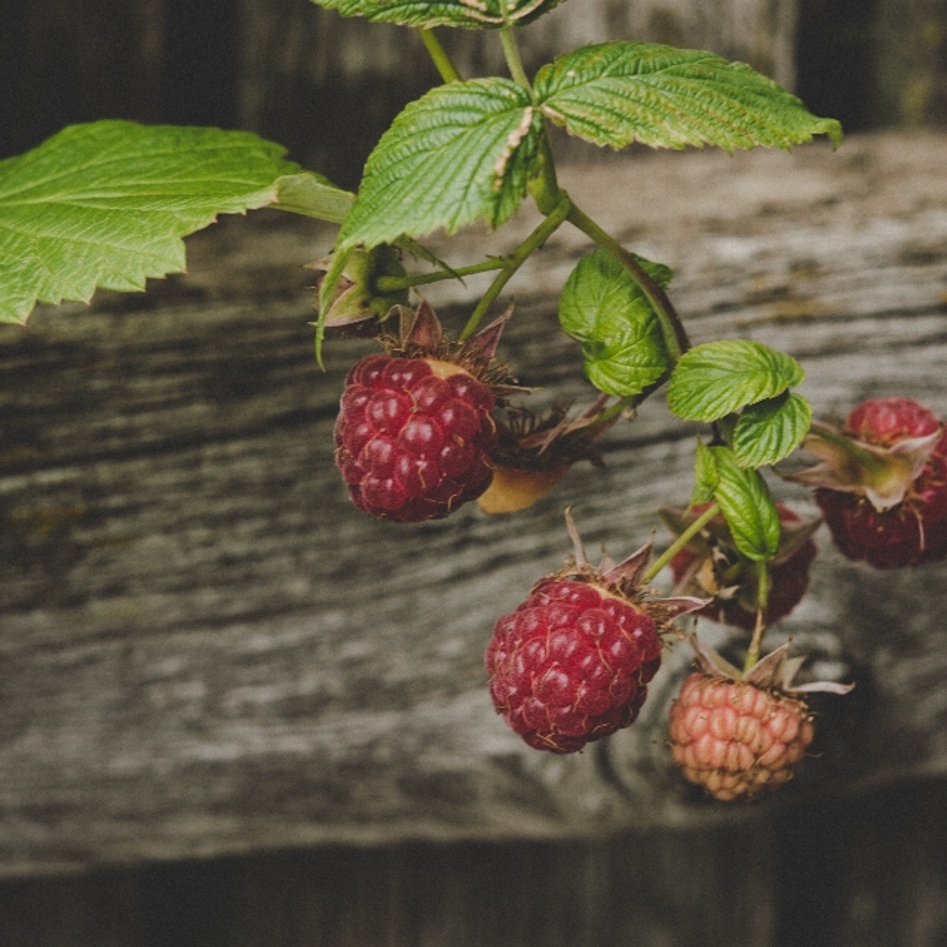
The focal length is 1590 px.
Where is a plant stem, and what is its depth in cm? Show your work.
Pixel: (643, 281)
Endpoints: (573, 205), (690, 348)
Span in the image = √((690 - 573)² + (348 - 205)²) = 185 px
True span ≈ 1.9 cm
Depth = focal length · true span / span in the image = 1590 · 1.9 / 185 = 16.3 cm
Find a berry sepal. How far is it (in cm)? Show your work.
Pixel: (866, 465)
Endpoints: (785, 474), (925, 466)
Span in the image = √((925 - 785)² + (474 - 466)²) = 140 px
True span ≈ 1.5 cm
Depth = focal length · true span / span in the image = 1590 · 1.5 / 140 = 17.0 cm
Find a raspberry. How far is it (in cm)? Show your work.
Pixel: (581, 653)
Endpoints: (515, 731), (649, 546)
Span in the image = √((649 - 515)² + (731 - 546)²) = 228 px
True span ≈ 2.3 cm
Depth = focal length · true span / span in the image = 1590 · 2.3 / 228 = 16.0 cm
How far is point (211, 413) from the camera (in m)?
0.226
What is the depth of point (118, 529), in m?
0.230
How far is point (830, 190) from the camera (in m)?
0.232
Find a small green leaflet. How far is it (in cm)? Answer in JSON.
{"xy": [63, 215], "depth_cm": 17.5}
